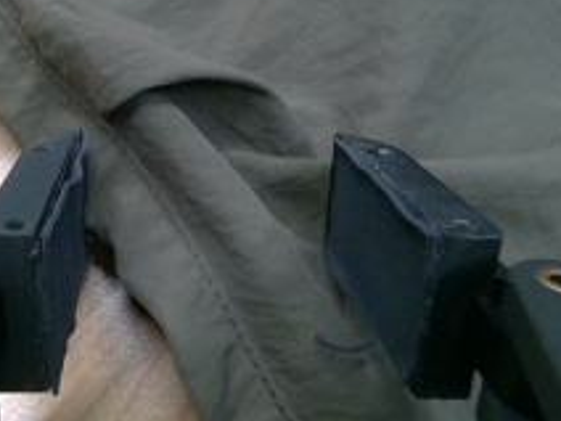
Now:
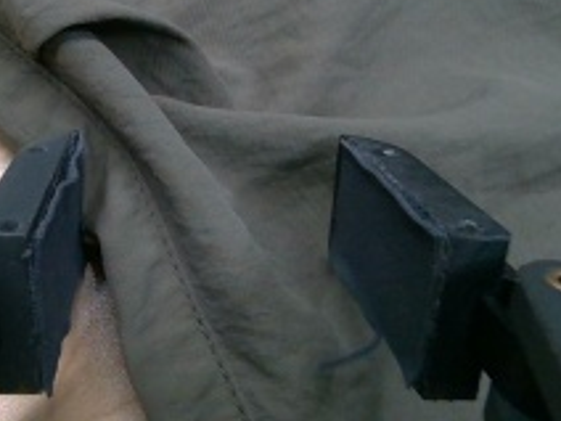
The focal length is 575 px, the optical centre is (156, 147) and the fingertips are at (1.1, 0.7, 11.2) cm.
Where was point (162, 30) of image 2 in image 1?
[242, 84]
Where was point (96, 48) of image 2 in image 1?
[176, 112]
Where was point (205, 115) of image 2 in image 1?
[286, 169]
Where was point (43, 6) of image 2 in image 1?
[122, 66]
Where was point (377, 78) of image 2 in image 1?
[462, 114]
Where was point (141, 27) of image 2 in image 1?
[221, 83]
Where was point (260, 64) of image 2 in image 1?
[339, 102]
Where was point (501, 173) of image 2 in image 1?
out of view
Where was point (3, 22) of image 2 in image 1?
[77, 78]
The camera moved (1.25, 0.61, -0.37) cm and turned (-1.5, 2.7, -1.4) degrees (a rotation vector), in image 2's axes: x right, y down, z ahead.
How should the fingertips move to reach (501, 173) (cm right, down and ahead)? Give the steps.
In image 1: out of view, so can't triangulate
Depth by eye ~ 11.0 cm
Right of the camera = (x - centre x) * depth / focal length = (501 - 156) * 11.0 / 575 = 6.6 cm
Down from the camera = (y - centre y) * depth / focal length = (173 - 147) * 11.0 / 575 = 0.5 cm
Offset = (right, down, depth) - fingertips = (6.6, 0.5, 11.0) - (1.1, 0.7, 11.2) = (5.5, -0.2, -0.2) cm
Between the fingers? no
